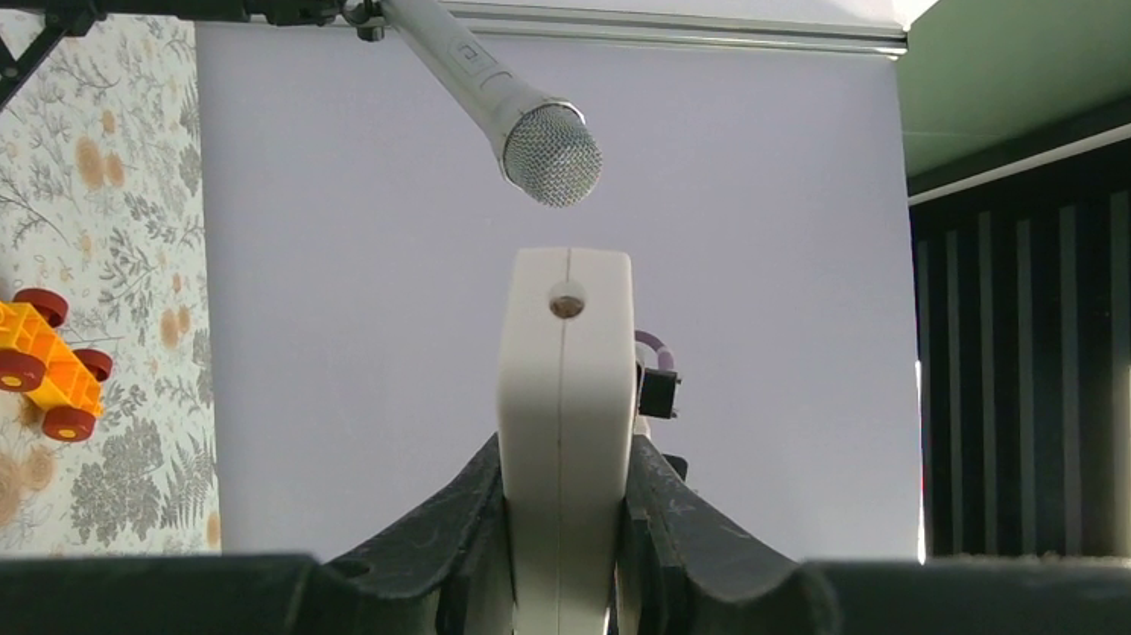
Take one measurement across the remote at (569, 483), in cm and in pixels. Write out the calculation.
Actual size ≈ 2.0 cm
Opposite edges: (502, 483), (625, 483)
Size in pixels = 625 - 502 = 123 px
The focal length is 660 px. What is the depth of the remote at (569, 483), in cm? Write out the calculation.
Depth = focal length * actual size / size in pixels = 660 * 2.0 / 123 = 10.7 cm
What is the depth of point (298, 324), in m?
0.796
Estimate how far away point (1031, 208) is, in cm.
206.0
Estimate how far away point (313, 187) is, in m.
0.798
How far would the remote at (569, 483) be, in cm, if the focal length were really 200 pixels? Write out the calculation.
Depth = focal length * actual size / size in pixels = 200 * 2.0 / 123 = 3.3 cm
